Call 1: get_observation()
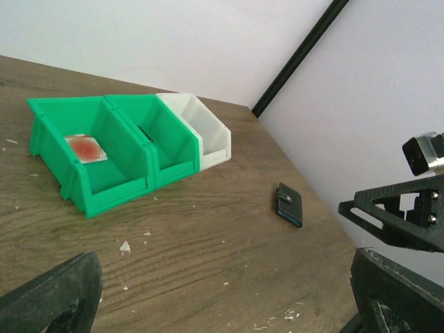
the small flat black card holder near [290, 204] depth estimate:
26.3 inches
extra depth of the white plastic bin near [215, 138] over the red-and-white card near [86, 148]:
7.1 inches
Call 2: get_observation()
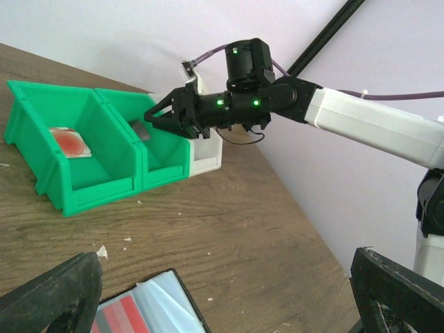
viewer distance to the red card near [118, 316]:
11.6 inches
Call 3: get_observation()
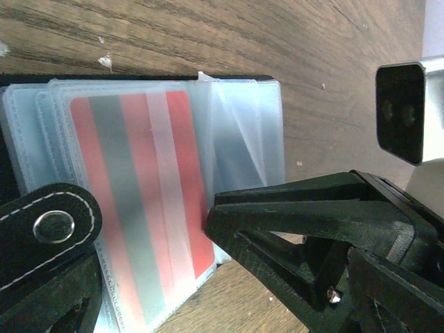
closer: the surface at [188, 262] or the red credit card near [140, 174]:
the red credit card near [140, 174]
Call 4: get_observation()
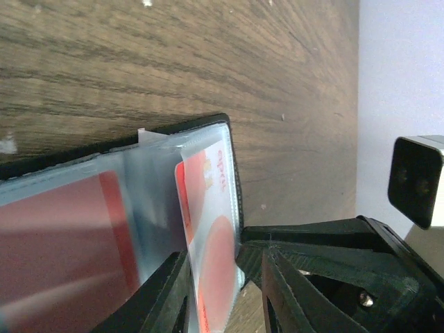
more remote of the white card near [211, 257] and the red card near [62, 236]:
the white card
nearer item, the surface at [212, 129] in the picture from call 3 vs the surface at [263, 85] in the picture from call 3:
the surface at [212, 129] in the picture from call 3
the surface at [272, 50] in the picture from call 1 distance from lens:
33.7 inches
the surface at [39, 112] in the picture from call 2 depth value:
15.3 inches
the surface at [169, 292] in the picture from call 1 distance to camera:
14.8 inches
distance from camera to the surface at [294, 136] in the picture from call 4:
9.9 inches
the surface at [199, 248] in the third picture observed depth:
5.1 inches
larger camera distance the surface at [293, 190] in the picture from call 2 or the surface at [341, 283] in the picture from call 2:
the surface at [293, 190] in the picture from call 2
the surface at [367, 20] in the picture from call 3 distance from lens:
12.2 inches
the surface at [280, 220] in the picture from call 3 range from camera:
4.6 inches
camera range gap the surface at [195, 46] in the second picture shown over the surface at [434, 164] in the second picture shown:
14.7 inches
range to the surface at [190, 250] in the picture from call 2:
17.3 inches
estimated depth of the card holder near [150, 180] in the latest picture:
4.0 inches
